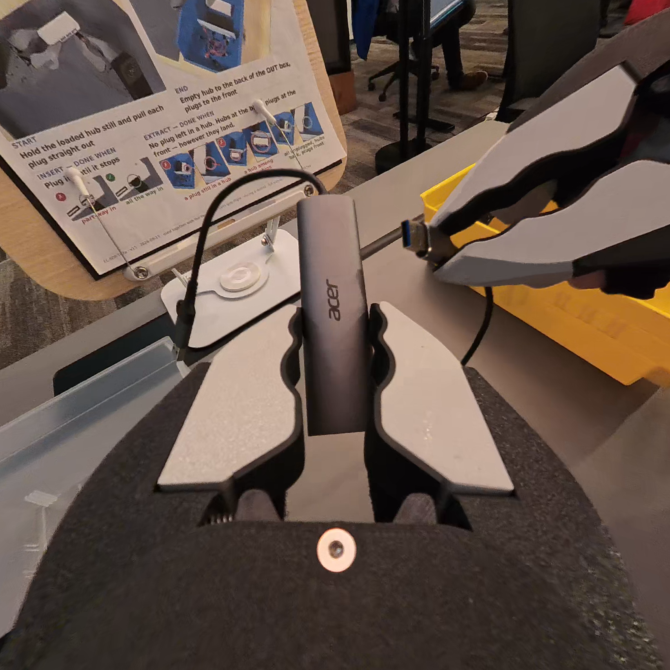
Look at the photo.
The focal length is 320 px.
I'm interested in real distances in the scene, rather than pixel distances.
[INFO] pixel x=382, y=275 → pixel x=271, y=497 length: 16 inches
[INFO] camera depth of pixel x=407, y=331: 4 inches
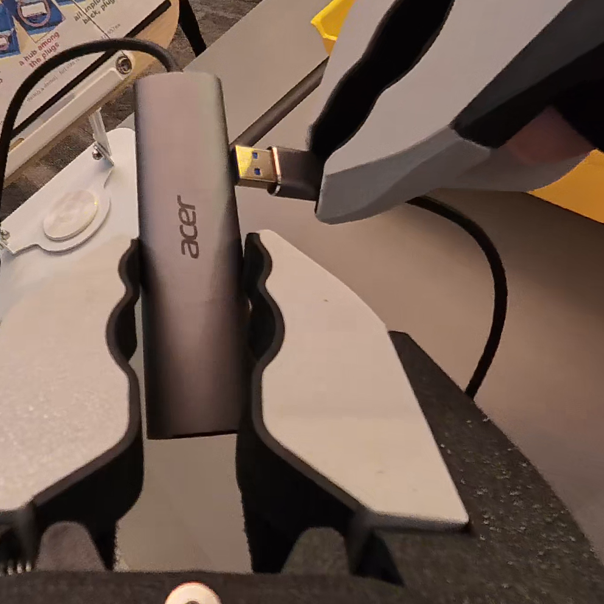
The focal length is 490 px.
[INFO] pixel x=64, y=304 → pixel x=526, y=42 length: 4 inches
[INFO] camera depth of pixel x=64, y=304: 4 inches
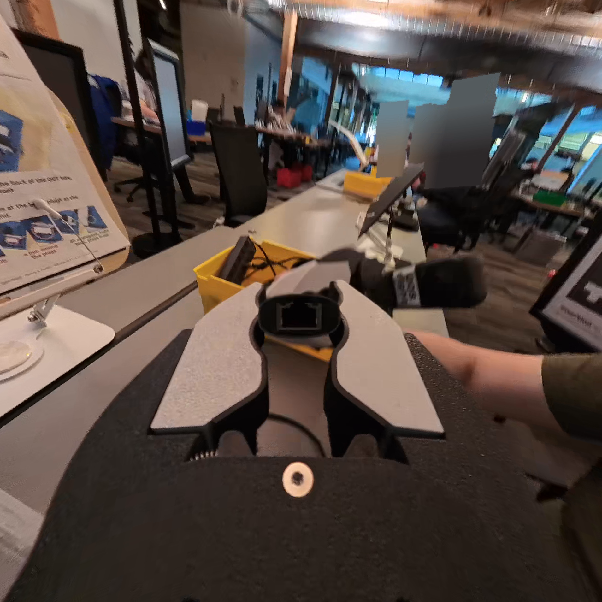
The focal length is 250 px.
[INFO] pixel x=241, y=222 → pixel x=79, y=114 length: 25 inches
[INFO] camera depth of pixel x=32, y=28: 71 inches
